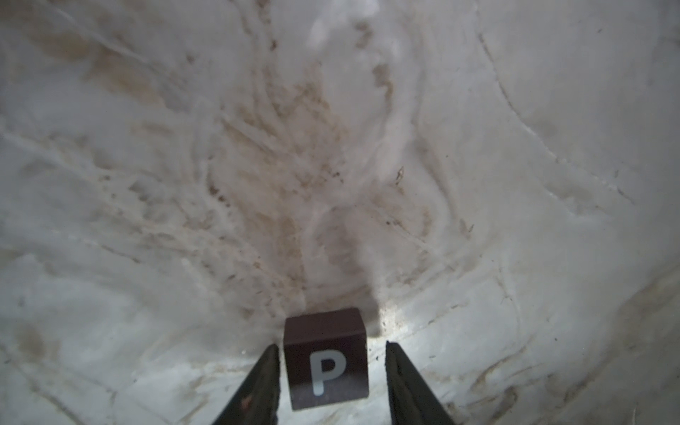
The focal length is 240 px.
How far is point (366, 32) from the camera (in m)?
0.08
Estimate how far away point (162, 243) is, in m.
0.08
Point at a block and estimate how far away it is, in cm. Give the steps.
Pixel: (324, 338)
Edge pixels: (286, 364), (366, 352)
Size in pixels = √((366 − 286)² + (364 − 352)²) = 81 px
Real size ≈ 2.9 cm
Distance = focal length × real size ÷ size in pixels = 240 × 2.9 ÷ 81 = 8.6 cm
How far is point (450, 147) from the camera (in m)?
0.09
